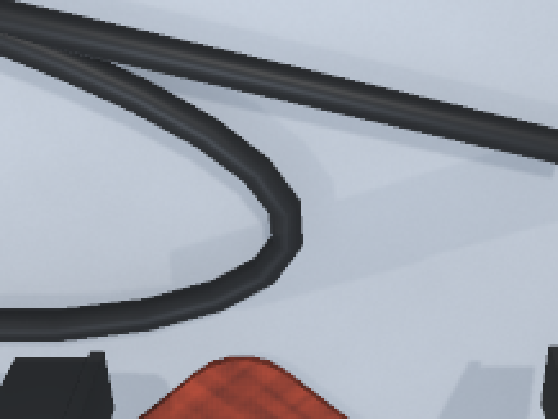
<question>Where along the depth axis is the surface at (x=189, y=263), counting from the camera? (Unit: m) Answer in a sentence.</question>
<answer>Measured from the camera, the surface at (x=189, y=263) is 0.147 m away.</answer>
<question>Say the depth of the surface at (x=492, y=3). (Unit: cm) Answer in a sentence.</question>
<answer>In this image, the depth of the surface at (x=492, y=3) is roughly 12.0 cm.</answer>
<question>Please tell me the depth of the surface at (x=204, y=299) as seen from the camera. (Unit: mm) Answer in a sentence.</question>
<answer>The surface at (x=204, y=299) sits 144 mm from the camera.</answer>
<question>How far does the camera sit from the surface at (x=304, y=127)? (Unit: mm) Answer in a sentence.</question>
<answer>The camera sees the surface at (x=304, y=127) at a depth of 132 mm.</answer>
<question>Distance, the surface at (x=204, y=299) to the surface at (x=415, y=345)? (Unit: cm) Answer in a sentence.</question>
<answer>Measured point to point, the surface at (x=204, y=299) and the surface at (x=415, y=345) are 4.3 cm apart.</answer>
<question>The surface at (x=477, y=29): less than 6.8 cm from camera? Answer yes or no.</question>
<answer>no</answer>
